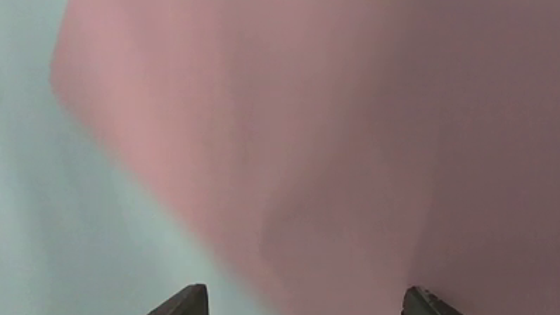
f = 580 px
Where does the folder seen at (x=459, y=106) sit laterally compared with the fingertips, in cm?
4.3 cm right
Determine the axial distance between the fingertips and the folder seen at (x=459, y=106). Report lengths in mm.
roughly 39 mm
